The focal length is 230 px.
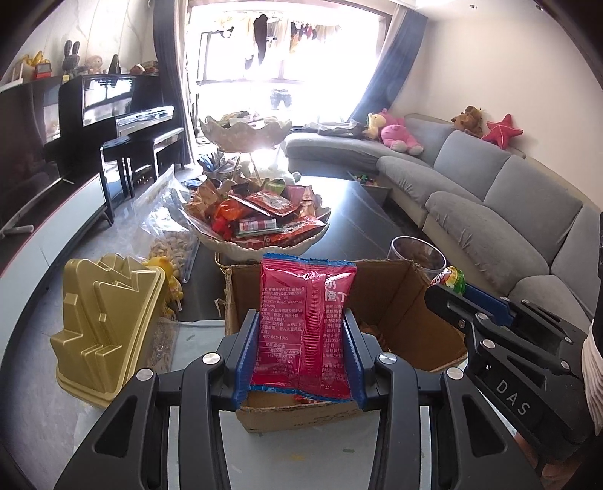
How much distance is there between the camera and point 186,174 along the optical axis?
1.915 meters

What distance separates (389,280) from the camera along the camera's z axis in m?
0.291

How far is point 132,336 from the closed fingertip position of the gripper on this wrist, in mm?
198

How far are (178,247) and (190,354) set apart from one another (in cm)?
21.3

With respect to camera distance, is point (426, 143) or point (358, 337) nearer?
point (358, 337)

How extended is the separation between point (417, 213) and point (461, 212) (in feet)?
1.226

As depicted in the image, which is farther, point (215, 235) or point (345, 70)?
point (345, 70)

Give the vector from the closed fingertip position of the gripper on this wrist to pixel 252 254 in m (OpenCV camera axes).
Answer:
(-0.070, -0.038, 0.215)

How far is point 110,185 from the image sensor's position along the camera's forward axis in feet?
4.643

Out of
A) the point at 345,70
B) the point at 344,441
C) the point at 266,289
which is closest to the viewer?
the point at 266,289

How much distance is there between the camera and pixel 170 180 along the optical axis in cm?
43.8

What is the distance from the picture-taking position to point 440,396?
0.058 metres

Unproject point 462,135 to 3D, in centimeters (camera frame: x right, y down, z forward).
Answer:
(139.7, -103.2, 140.3)

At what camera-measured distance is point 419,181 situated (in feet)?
4.017

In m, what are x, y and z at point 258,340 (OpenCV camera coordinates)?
(-0.019, 0.041, 0.106)

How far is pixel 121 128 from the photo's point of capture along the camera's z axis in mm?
940

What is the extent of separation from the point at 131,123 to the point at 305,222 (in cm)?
151.0

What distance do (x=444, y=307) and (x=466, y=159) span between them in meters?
1.912

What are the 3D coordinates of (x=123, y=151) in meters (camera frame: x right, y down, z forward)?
(-1.432, -0.856, 1.346)

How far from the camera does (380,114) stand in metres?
2.072

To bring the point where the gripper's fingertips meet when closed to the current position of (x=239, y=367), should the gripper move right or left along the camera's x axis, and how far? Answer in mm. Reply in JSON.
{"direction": "left", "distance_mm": 20}

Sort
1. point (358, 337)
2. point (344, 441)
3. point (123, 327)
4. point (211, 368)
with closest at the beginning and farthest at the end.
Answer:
point (211, 368) → point (358, 337) → point (123, 327) → point (344, 441)

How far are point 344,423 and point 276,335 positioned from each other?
23.6cm

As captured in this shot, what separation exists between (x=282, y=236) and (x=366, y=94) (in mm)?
2509

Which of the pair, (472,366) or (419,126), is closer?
(472,366)

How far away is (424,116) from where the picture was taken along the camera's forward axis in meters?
1.979

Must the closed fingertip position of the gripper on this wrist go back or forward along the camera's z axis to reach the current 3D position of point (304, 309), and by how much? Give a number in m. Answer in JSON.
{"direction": "back", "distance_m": 0.023}
